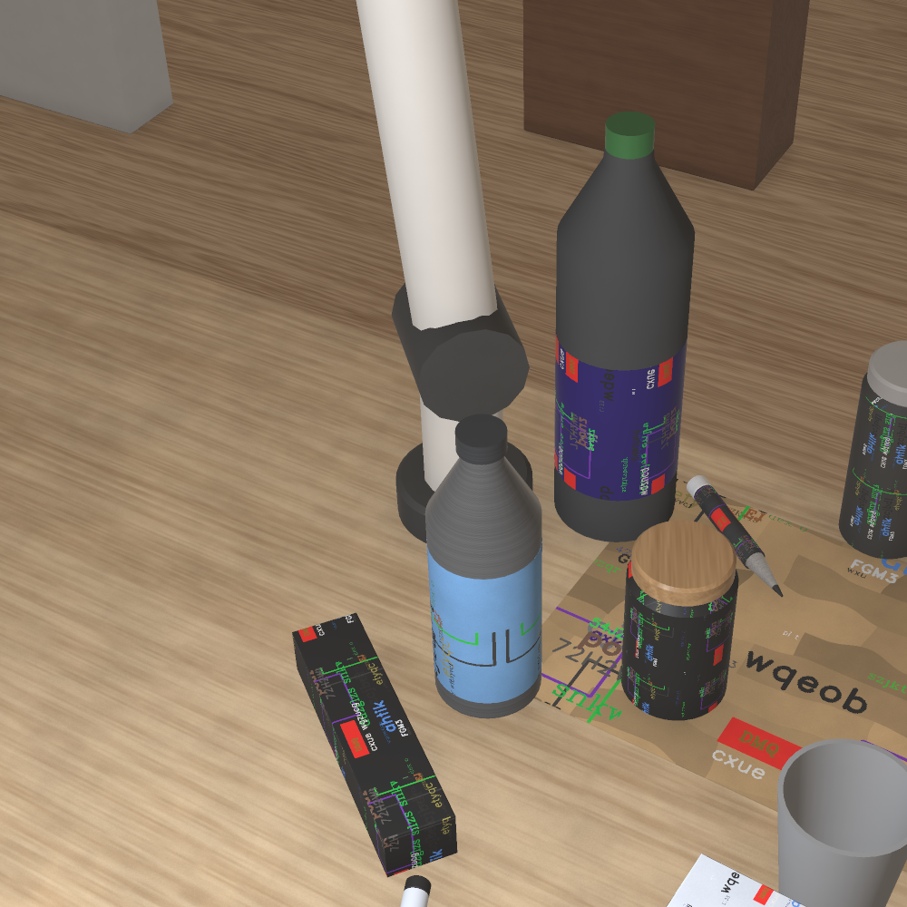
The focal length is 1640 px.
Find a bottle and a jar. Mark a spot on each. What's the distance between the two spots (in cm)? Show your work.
Bottle: pixel (485, 577), depth ≈ 96.2 cm
Jar: pixel (678, 619), depth ≈ 97.2 cm
Offset across the image ≈ 11.8 cm
Depth offset = 97.2 − 96.2 = 1.0 cm
Straight-line distance = √(offset across the image² + depth offset²) = √(11.8² + 1.0²) = 11.8 cm
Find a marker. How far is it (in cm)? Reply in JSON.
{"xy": [731, 530], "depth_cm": 114.8}
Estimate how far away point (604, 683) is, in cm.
106.5
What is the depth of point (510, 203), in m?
3.180
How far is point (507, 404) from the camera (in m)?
1.090
